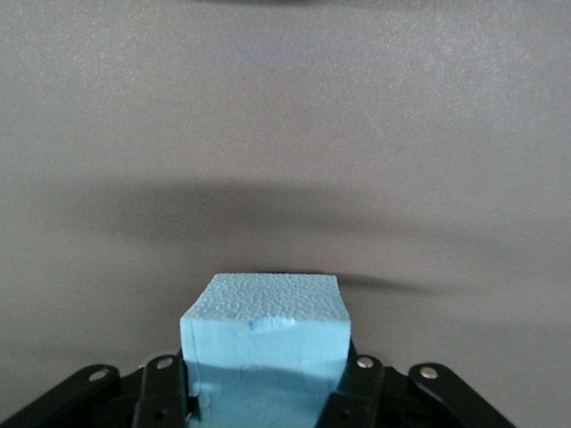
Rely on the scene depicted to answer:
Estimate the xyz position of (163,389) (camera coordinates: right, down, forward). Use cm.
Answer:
(-3.6, 5.0, 9.9)

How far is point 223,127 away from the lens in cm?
17.5

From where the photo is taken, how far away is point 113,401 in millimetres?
105

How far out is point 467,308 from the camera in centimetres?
18.3

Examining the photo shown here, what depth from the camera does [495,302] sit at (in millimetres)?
181

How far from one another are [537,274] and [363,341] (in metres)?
0.097

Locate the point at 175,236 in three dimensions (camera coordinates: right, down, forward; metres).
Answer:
(-0.062, 0.012, 0.191)

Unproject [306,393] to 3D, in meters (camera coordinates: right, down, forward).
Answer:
(0.006, 0.061, 0.118)

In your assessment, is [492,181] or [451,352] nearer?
[492,181]

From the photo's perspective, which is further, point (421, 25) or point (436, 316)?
point (436, 316)

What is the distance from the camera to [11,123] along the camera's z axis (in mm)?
187

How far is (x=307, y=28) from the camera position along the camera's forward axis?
0.161 metres

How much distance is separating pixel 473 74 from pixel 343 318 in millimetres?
127

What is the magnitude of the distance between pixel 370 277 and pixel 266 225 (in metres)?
0.063

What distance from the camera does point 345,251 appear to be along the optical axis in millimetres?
183

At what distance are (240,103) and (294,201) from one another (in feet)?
0.185

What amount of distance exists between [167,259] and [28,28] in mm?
138

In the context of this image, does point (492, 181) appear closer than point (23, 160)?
Yes

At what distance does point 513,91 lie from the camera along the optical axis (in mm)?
158

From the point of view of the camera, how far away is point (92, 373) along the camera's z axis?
0.110 metres

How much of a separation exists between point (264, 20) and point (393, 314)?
0.164 m
